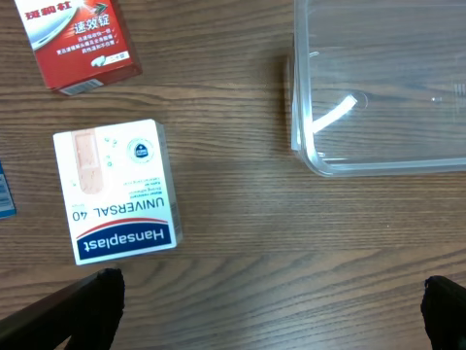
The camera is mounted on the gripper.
Is it true that the red box seen at (75, 28) is anywhere but the right half of the image?
Yes.
Which side should I shove the white Hansaplast box seen at (112, 157) from, left or right, so it slides out of the frame across the more distant side edge?
Left.
